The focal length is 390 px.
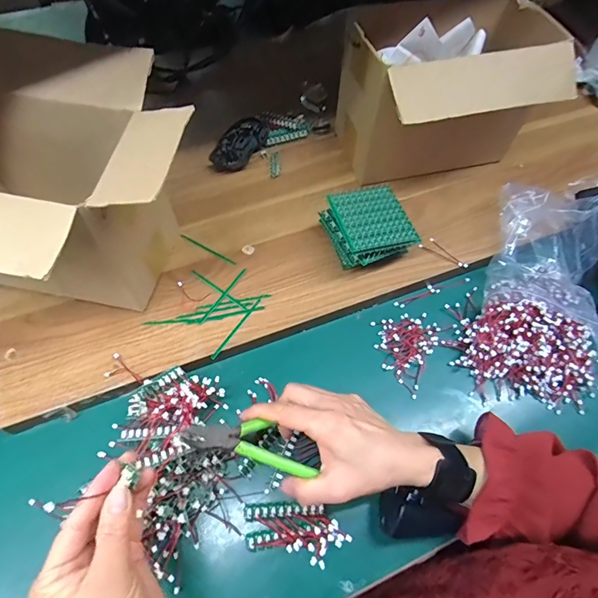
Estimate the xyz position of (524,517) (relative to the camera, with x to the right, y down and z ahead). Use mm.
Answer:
(183, 177, 314)

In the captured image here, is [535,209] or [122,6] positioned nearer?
[535,209]

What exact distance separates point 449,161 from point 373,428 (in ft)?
1.269

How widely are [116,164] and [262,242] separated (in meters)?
0.206

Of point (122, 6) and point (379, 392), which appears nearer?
point (379, 392)

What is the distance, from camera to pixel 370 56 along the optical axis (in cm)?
42.6

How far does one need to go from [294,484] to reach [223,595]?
5.19 inches

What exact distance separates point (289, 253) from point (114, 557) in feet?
1.146

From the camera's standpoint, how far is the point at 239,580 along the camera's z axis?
347 millimetres

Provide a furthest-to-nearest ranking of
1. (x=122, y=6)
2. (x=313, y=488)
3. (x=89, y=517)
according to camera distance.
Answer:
(x=122, y=6) → (x=313, y=488) → (x=89, y=517)

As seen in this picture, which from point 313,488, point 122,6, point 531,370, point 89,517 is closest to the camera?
point 89,517

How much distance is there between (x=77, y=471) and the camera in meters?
0.380

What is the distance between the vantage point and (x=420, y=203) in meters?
0.517

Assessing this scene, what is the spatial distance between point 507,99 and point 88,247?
0.719 metres

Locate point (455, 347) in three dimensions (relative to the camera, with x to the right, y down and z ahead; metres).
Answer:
(0.184, 0.057, 0.456)

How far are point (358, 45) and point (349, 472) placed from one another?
45.8 centimetres

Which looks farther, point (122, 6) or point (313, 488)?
point (122, 6)

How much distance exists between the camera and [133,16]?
0.728 m

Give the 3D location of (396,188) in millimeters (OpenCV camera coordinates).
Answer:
(138, -156, 545)

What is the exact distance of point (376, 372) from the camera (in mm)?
445

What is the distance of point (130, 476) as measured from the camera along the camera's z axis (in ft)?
0.896

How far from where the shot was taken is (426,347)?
450 millimetres

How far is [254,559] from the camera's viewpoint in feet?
1.161
